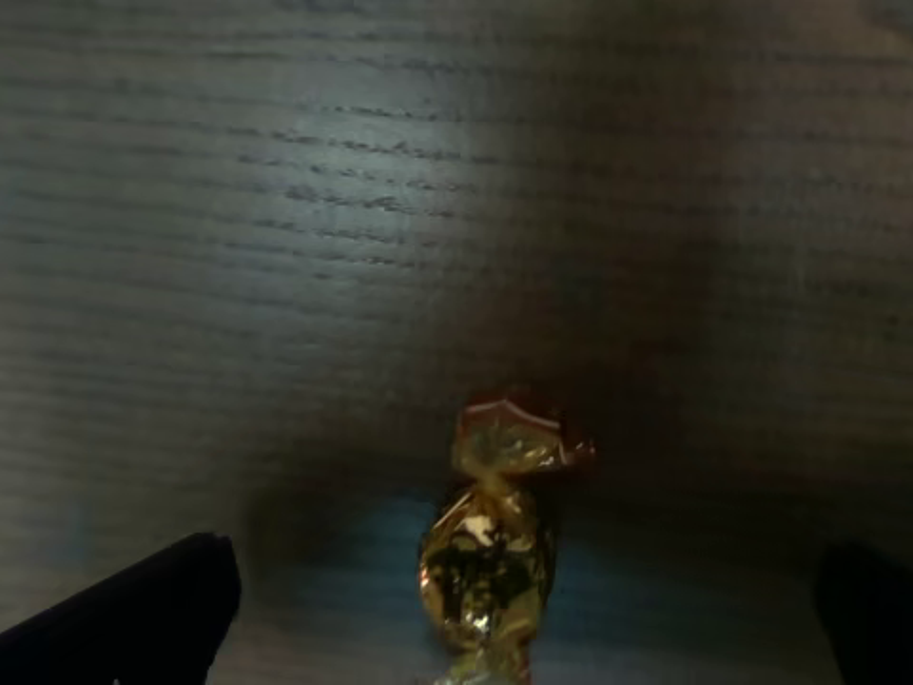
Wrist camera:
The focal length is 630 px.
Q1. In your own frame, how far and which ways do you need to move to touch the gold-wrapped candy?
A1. 0.6 cm to the left, 0.8 cm up and 0.7 cm back, relative to the hand.

